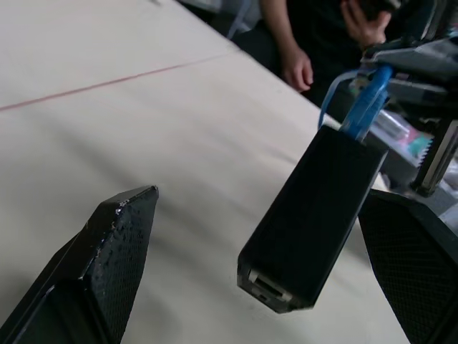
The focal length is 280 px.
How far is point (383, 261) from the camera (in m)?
0.08
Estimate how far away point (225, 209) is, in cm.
19.7
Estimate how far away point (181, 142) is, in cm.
23.4
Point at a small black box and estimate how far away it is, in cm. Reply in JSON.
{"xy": [287, 259], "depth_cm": 7.7}
